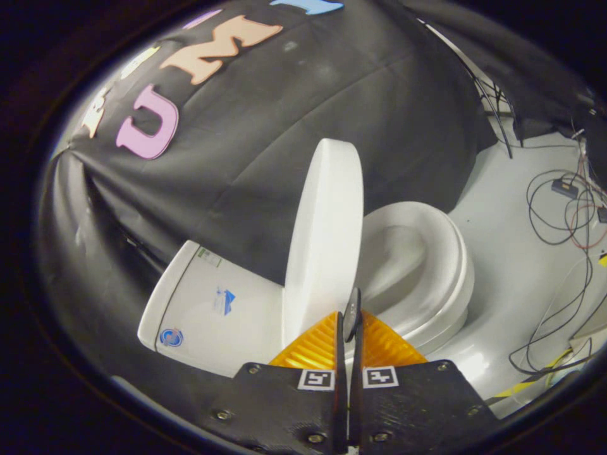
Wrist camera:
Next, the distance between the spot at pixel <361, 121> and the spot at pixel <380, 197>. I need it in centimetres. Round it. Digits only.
33

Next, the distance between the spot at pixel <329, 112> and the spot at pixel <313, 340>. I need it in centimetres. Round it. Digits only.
69

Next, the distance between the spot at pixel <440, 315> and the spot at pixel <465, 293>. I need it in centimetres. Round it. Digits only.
6

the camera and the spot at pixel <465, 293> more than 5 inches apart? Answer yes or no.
yes

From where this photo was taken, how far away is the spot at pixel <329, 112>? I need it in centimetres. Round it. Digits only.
58

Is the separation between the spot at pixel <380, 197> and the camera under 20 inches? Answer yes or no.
no

